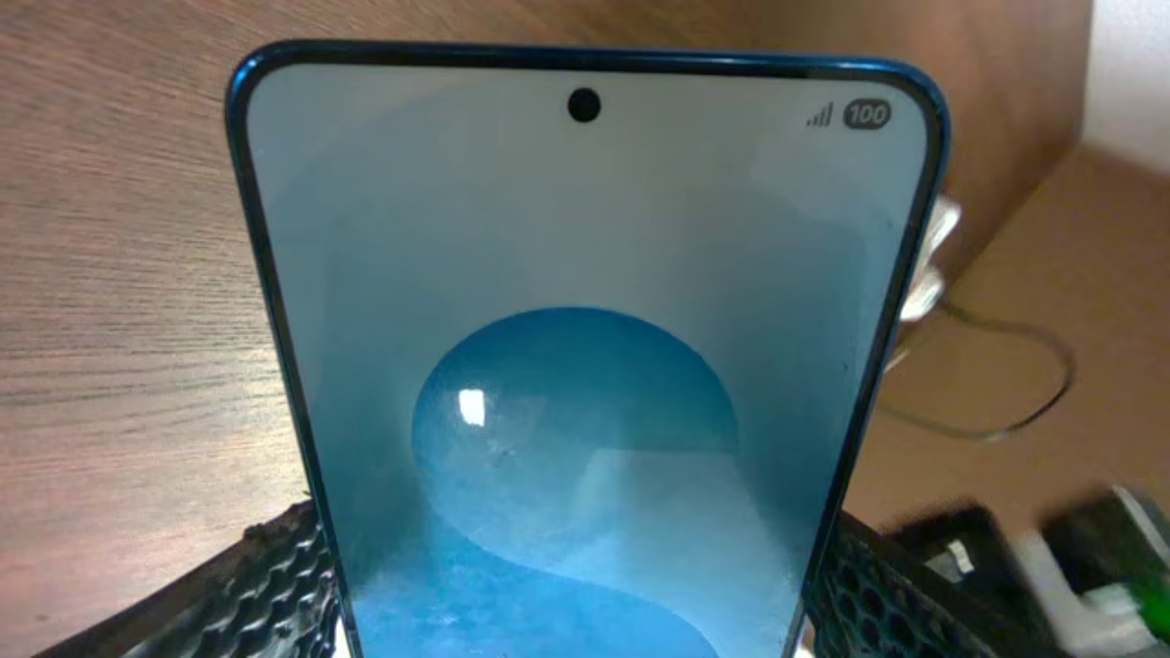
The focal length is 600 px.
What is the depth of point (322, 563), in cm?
8.8
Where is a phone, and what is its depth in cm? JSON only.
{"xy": [587, 238], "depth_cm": 6.1}
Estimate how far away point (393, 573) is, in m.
0.085
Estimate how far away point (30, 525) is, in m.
0.193
